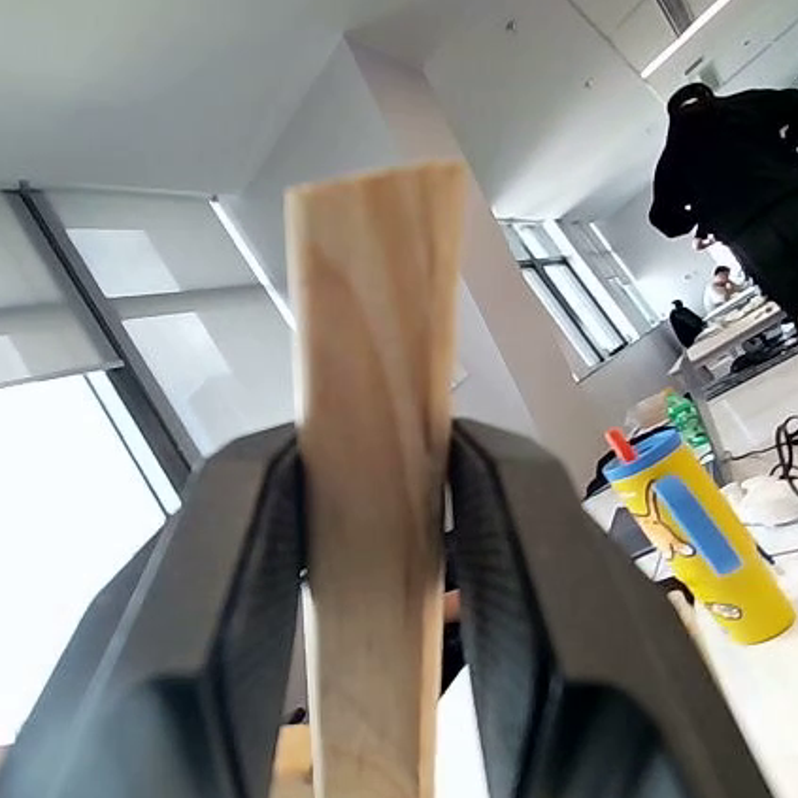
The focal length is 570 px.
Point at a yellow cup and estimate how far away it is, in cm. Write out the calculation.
Location: (680, 506)
Opposite edges: (671, 564), (736, 518)
Size in the image = √((736 − 671)² + (564 − 518)²) = 80 px
True size ≈ 7.5 cm
Distance from the camera = focal length × true size ÷ size in the image = 570 × 7.5 ÷ 80 = 53.4 cm
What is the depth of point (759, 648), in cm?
55.0
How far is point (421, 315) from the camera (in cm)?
8.1
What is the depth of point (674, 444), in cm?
57.8
